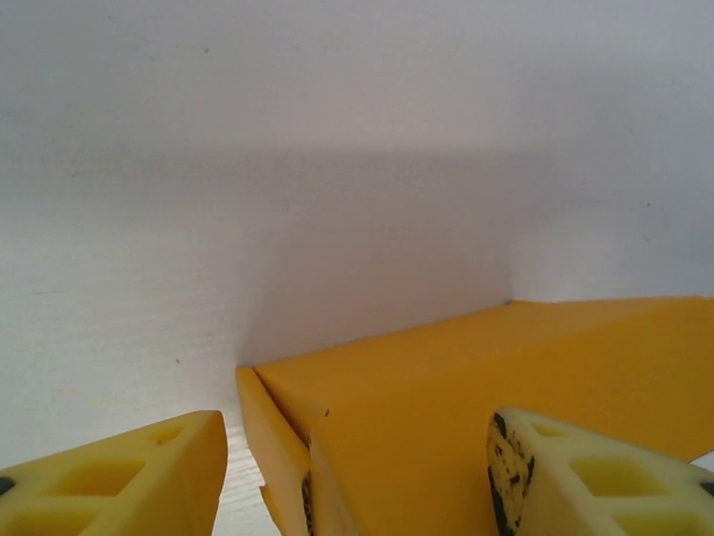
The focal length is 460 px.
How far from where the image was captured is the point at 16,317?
161 millimetres

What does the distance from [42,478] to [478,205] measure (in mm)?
213

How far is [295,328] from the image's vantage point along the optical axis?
8.01 inches

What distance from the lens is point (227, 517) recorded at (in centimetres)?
19.8

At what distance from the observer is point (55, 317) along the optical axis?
0.17m

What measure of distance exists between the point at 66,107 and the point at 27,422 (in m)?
0.12

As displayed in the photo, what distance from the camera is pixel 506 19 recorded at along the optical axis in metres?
0.23

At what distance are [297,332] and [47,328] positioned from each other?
0.10 metres

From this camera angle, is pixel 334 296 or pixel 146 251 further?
pixel 334 296

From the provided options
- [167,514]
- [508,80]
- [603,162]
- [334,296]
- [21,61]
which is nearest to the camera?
[167,514]

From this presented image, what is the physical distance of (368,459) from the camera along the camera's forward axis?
0.10 metres

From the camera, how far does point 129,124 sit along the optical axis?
0.17 metres

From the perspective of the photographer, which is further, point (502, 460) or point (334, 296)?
point (334, 296)

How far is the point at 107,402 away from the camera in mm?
176

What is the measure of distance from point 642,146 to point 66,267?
0.32m

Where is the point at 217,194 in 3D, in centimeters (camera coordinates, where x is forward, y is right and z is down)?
(18.5, -5.7, -3.0)

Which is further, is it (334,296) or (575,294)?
(575,294)

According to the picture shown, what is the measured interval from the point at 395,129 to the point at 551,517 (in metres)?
0.18

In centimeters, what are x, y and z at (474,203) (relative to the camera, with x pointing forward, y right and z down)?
(23.6, 6.1, -3.3)

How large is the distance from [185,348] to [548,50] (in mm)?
239

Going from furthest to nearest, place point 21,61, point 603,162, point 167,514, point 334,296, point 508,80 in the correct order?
1. point 603,162
2. point 508,80
3. point 334,296
4. point 21,61
5. point 167,514

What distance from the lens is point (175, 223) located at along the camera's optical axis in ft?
0.59

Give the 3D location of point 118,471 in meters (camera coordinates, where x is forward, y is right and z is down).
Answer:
(0.072, -0.038, 0.032)
